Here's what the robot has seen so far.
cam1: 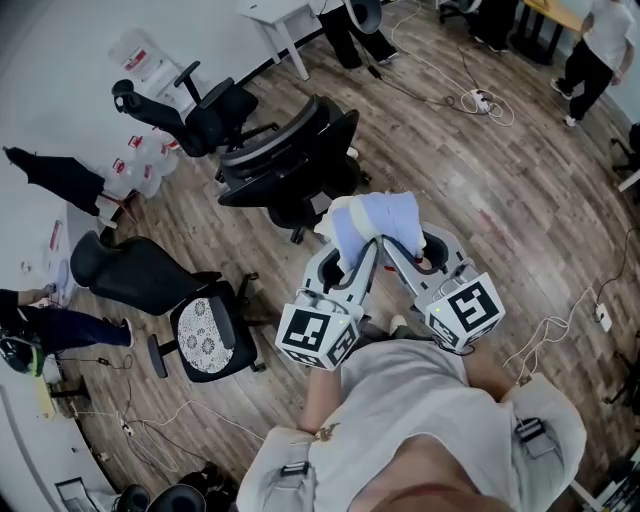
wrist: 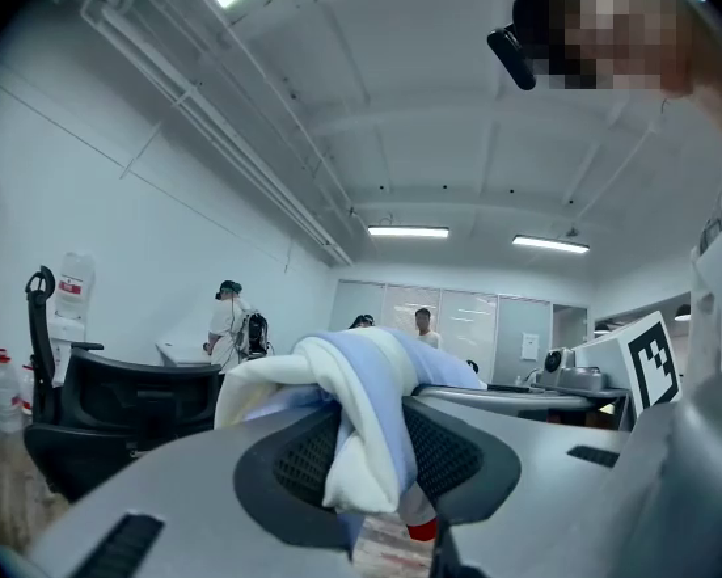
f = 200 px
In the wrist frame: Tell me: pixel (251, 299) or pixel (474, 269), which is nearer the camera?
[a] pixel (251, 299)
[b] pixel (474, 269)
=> a
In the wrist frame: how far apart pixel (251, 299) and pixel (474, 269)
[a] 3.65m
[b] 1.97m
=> a
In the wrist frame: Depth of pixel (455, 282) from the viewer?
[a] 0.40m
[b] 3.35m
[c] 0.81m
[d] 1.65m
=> b
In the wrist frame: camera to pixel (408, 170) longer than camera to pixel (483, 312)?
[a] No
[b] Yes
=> a
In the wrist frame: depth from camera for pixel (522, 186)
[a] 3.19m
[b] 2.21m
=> b
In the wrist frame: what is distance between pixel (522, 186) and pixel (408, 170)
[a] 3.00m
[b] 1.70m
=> b
